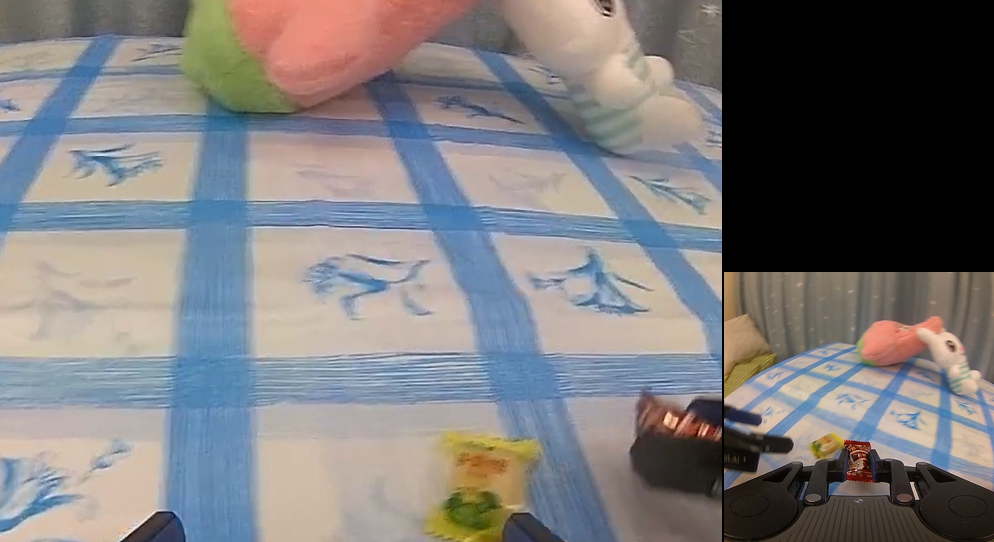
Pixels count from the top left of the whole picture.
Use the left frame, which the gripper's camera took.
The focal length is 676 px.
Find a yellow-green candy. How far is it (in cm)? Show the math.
Location: (483, 492)
Edge pixels: (445, 485), (526, 499)
Span in the image = sqrt((526 - 445)**2 + (499 - 485)**2) = 82 px
Actual span ~ 2.6 cm
Depth = focal length * actual span / span in the image = 676 * 2.6 / 82 = 21.4 cm
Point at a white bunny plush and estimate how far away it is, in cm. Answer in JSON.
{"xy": [598, 44], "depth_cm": 34.8}
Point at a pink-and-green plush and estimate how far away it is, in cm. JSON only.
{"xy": [337, 7], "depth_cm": 32.5}
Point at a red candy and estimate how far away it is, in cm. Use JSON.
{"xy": [680, 419], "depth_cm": 18.6}
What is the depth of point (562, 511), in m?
0.205
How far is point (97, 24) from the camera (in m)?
0.542
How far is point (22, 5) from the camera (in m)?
0.509
